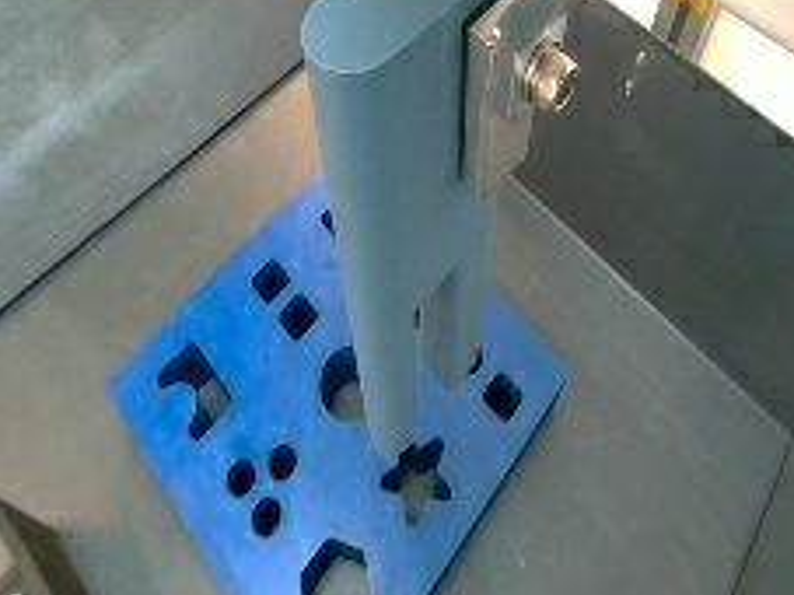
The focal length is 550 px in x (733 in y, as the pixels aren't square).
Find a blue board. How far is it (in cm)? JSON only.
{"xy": [243, 407], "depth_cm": 36.6}
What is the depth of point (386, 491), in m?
0.35
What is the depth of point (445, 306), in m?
0.20
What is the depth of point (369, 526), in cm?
33.7
